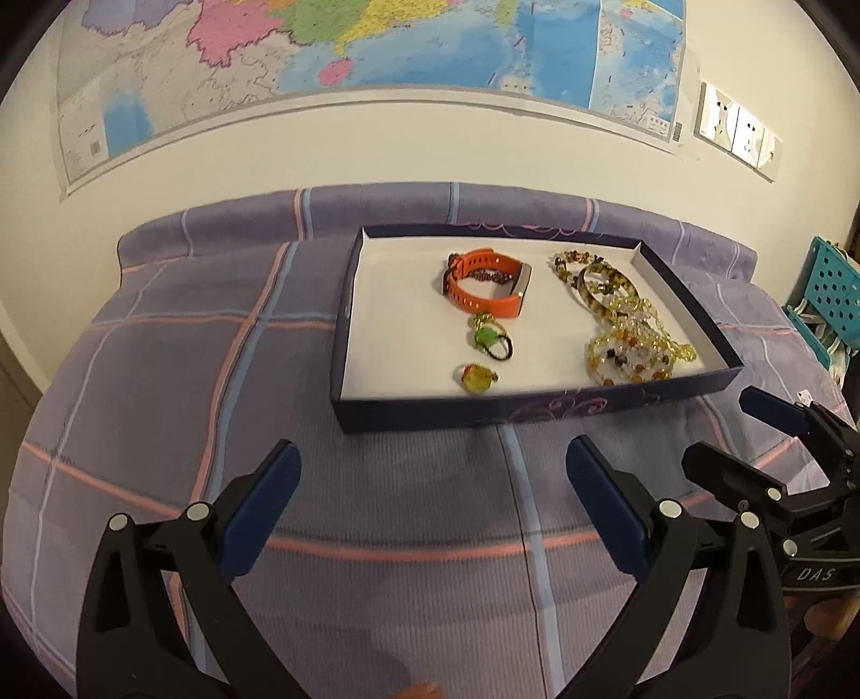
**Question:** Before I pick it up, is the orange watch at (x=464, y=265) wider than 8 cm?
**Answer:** No

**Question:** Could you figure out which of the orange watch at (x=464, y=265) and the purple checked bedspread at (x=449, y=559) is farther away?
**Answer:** I'd go with the orange watch.

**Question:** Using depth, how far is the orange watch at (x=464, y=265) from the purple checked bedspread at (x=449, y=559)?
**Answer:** I'd say 21 cm.

